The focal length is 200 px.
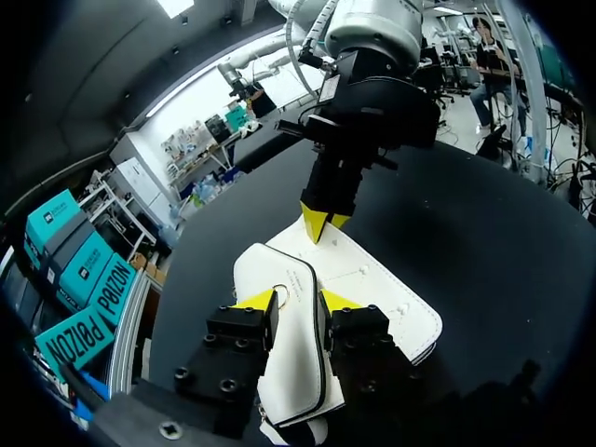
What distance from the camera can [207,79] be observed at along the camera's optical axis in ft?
10.766

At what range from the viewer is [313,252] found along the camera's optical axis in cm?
18.3

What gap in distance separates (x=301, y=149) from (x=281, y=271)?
507 millimetres

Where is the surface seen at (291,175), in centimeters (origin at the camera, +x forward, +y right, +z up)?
(48.3, -1.6, 11.6)

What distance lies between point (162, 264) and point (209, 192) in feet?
5.386

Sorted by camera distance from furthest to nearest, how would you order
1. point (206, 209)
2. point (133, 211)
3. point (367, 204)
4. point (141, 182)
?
point (141, 182)
point (133, 211)
point (206, 209)
point (367, 204)

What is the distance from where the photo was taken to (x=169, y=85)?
2776 millimetres

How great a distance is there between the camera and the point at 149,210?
3091mm

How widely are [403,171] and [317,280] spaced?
236mm

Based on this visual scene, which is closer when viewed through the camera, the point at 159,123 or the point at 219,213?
the point at 219,213

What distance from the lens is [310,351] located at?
113mm

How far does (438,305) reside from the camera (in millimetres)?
127

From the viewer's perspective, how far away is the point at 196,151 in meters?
4.101

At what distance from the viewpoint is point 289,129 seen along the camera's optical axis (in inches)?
5.60

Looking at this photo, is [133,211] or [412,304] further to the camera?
[133,211]

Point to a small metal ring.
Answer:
(280,291)

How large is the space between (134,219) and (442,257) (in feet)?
13.155

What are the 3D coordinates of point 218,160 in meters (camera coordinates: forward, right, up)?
(4.135, -1.824, 1.412)
